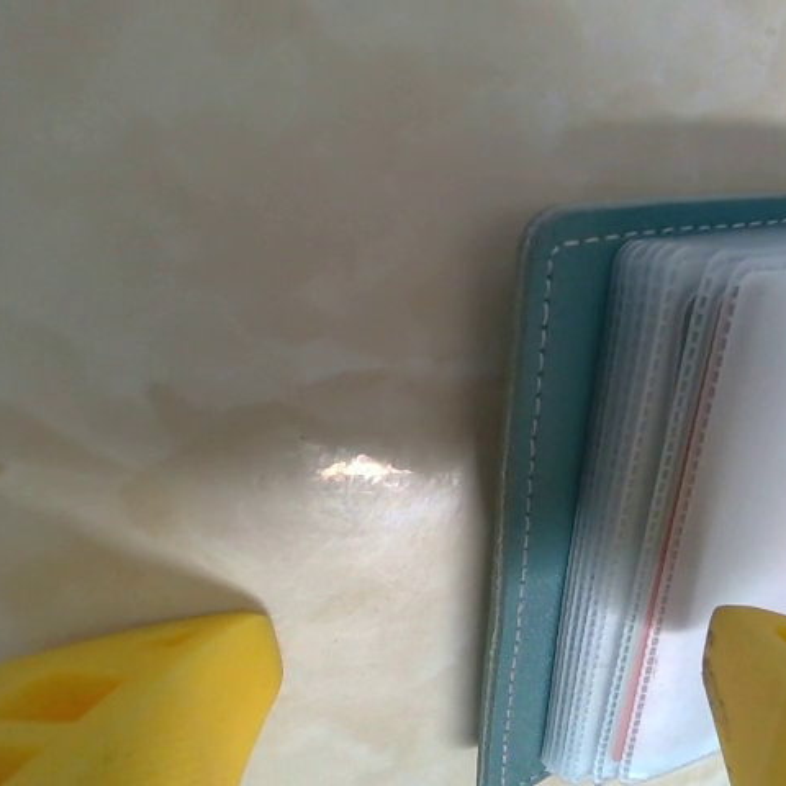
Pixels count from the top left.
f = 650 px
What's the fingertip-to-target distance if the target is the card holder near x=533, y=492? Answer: My estimate: 1.0 in.
